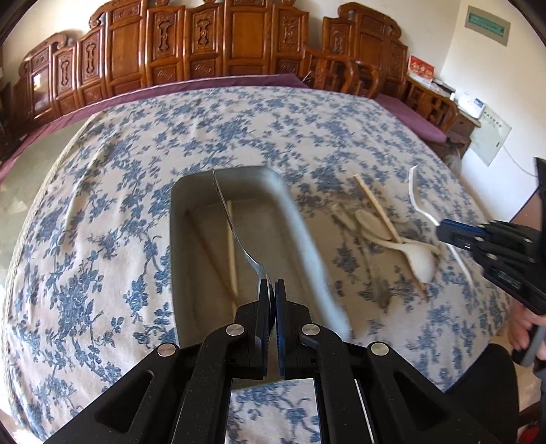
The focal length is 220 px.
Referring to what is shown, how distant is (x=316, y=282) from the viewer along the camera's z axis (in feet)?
0.673

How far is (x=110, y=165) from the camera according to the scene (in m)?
0.304

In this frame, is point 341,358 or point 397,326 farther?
point 397,326

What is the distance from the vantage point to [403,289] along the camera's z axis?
0.736ft

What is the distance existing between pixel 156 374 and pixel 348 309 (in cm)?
19.9

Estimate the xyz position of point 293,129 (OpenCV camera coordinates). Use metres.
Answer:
(0.042, -0.191, 0.425)

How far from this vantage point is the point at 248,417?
0.132 meters

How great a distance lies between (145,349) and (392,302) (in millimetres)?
265

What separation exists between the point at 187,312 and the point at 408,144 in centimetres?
61.6

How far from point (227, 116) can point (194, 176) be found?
276 mm

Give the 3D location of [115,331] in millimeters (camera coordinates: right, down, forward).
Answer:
(-156, 107, 157)

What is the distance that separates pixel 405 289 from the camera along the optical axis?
0.740 feet

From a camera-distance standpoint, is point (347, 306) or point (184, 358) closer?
point (184, 358)

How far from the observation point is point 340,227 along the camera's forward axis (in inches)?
10.77

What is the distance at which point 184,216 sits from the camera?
24.3cm

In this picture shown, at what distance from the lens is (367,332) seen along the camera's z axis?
19.1cm

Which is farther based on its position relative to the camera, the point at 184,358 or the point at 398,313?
the point at 398,313

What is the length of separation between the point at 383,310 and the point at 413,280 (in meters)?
0.068

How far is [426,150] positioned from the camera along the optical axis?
49.6 cm

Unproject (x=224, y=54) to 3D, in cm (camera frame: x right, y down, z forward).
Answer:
(-26.6, -93.5, 94.7)

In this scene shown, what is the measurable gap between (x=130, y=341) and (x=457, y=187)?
2.231 ft

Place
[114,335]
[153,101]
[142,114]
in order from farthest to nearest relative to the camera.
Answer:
1. [153,101]
2. [142,114]
3. [114,335]

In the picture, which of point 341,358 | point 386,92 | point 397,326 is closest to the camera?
point 341,358
